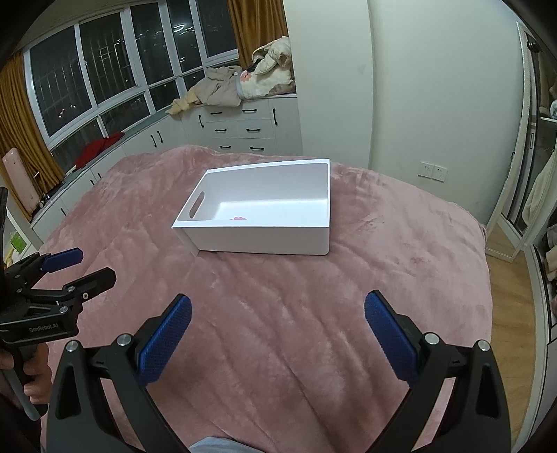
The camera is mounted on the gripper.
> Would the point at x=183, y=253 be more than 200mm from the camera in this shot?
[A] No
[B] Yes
B
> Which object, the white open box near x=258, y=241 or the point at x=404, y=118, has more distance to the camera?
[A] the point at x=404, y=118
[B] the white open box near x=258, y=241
A
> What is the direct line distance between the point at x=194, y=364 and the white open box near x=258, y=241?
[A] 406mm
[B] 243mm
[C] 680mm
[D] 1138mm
B
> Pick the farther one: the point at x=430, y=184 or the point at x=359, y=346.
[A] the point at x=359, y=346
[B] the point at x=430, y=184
B
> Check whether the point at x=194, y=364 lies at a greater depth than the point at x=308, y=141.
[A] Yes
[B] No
B
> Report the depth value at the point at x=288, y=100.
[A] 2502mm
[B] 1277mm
B
